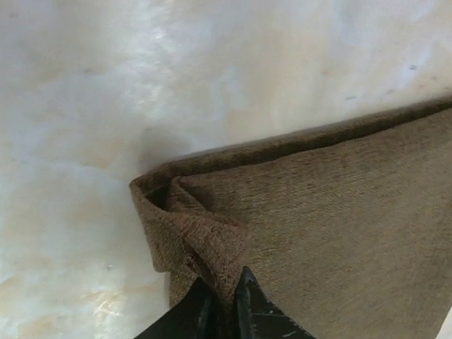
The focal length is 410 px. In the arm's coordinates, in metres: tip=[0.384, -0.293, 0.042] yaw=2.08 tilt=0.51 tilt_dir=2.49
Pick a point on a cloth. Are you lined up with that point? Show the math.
Cloth: at (351, 205)
Going straight down, the gripper lands at: (201, 240)
Offset right in the picture ≈ 0.069 m
Offset up in the picture ≈ 0.002 m
Picture right, in the arm's axes = (cos(yaw), sin(yaw)) = (cos(2.08), sin(2.08)) = (-0.487, 0.873)
Picture up, in the arm's axes = (-sin(yaw), cos(yaw)) = (-0.873, -0.487)
Move = offset right × picture right + offset up × picture up = 0.069 × (-0.487, 0.873) + 0.002 × (-0.873, -0.487) = (-0.035, 0.059) m
Goal = tip + move = (0.384, -0.293) + (-0.035, 0.059) = (0.349, -0.234) m
Length of the move = √((-0.035)² + 0.059²) = 0.069 m
Lined up (within 0.02 m)? 0.069 ≥ 0.02, so no
